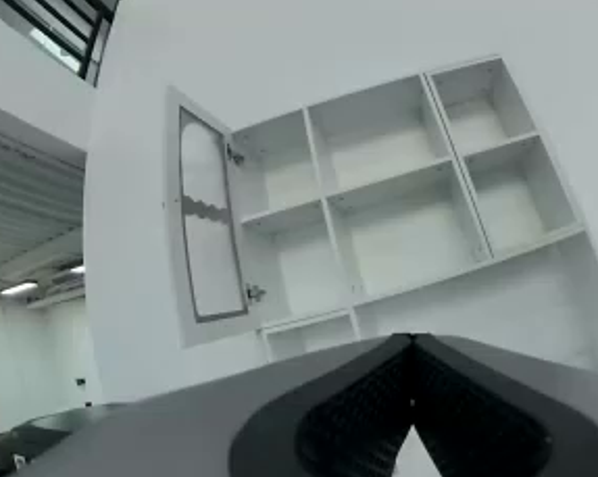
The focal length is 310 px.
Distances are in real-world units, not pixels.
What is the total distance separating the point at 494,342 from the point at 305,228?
775 mm

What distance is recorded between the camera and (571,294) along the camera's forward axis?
80.1 cm

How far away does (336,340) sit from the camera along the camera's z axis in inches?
43.43

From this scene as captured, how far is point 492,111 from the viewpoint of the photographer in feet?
3.122

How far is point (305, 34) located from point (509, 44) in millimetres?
926

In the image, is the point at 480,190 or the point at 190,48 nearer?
the point at 480,190

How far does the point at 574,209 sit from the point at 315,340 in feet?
3.112

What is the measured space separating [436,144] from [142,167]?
4.374ft

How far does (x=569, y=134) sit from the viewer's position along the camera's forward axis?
846mm

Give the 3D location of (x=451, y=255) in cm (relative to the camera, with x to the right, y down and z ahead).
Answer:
(50.2, 6.8, 97.4)

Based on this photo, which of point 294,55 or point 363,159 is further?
point 294,55

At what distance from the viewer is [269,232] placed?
3.804ft

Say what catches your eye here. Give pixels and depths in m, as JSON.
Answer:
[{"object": "cabinet door", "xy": [209, 213], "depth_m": 0.870}]

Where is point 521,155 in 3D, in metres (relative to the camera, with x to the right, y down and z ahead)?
(0.725, -0.268, 0.833)

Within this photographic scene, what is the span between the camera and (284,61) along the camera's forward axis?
4.233 feet

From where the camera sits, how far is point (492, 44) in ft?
3.209

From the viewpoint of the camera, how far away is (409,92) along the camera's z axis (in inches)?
36.86

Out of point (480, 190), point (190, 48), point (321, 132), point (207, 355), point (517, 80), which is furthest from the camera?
point (190, 48)
